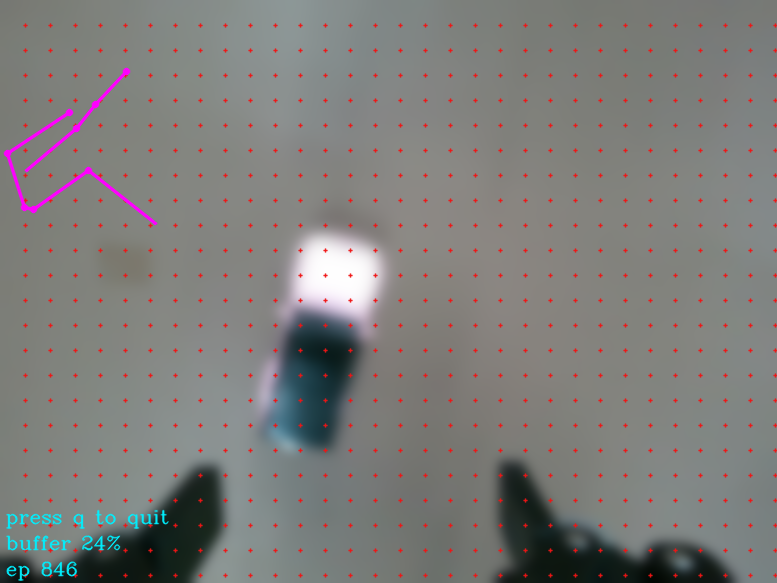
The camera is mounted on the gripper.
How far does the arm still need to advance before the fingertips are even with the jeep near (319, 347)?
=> About 107 mm.
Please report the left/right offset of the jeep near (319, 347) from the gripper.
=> 31 mm to the left, more or less.
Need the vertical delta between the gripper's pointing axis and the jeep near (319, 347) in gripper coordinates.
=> Should be 24 mm up.
